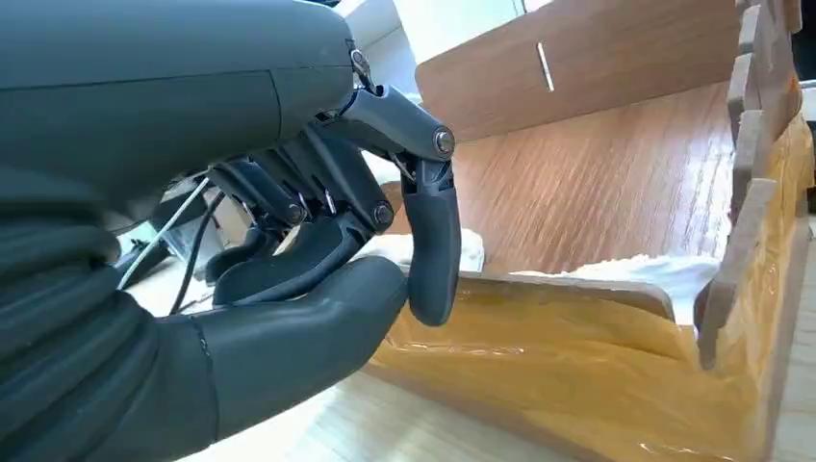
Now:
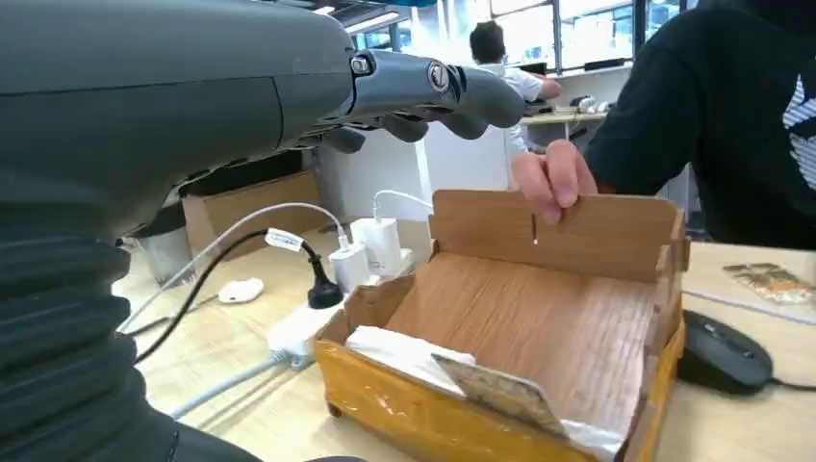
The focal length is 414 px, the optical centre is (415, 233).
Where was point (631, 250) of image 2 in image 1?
[691, 37]
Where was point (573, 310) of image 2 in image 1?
[616, 150]
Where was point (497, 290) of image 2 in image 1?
[510, 163]
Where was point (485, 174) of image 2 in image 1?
hidden
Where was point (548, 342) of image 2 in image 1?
[583, 197]
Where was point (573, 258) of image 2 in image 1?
[605, 87]
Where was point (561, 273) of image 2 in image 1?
[594, 118]
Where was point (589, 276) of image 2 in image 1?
[635, 104]
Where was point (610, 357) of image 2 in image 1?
[680, 189]
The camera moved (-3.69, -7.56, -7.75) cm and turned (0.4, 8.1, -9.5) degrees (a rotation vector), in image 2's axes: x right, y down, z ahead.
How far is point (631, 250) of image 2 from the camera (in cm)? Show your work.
In image 1: (691, 37)
Lens distortion: small
Corrected for the turn = (691, 37) rotated by (-0.4, -8.1, 9.5) degrees = (638, 96)
Disparity in y = 96 - 250 = -154 px
Pixels from centre = 96 - 233 = -137 px
Depth = (focal length · move down - pixels from centre · move ahead) / disparity = (414 · (-7.56) - (-137) · (-7.75)) / (-154) = (-3129.84 - 1061.75) / (-154) = -4191.59 / (-154) = 27.2 cm
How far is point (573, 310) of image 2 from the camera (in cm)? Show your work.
In image 1: (616, 150)
Lens distortion: small
Corrected for the turn = (616, 150) rotated by (-0.4, -8.1, 9.5) degrees = (558, 185)
Disparity in y = 185 - 310 = -125 px
Pixels from centre = 185 - 233 = -48 px
Depth = (focal length · move down - pixels from centre · move ahead) / disparity = (414 · (-7.56) - (-48) · (-7.75)) / (-125) = (-3129.84 - 372) / (-125) = -3501.84 / (-125) = 28.0 cm
